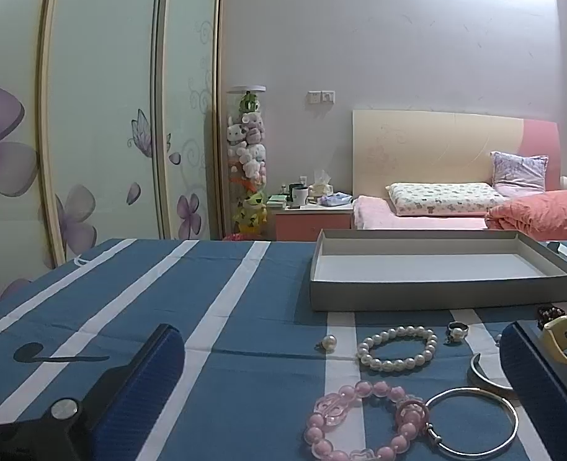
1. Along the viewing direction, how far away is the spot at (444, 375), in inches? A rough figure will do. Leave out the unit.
11
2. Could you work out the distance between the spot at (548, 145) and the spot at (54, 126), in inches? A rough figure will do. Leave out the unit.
108
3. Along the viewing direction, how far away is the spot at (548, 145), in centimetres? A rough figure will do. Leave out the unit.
210
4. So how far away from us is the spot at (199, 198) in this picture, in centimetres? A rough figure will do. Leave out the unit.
218
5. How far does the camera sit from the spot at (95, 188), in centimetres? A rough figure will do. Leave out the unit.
121
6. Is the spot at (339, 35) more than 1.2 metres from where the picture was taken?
yes
